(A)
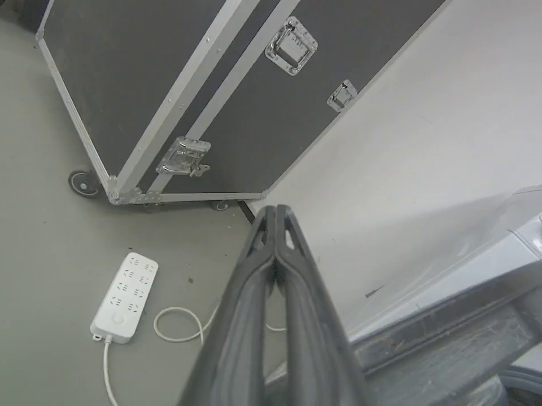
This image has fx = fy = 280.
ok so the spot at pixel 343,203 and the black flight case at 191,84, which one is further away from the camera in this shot spot at pixel 343,203
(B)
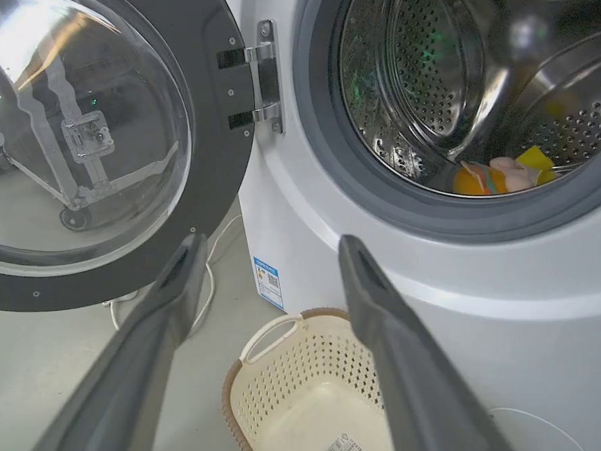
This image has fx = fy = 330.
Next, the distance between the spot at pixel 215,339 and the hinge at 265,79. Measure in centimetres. 51
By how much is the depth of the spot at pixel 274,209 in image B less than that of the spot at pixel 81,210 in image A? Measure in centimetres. 31
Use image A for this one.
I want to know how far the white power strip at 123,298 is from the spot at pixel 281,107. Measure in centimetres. 74
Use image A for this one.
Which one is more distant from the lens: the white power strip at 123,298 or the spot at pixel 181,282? spot at pixel 181,282
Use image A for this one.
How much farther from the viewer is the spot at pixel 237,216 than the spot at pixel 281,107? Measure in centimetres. 45
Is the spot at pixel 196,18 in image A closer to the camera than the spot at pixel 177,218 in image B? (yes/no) no
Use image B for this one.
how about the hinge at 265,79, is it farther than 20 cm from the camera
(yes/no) yes
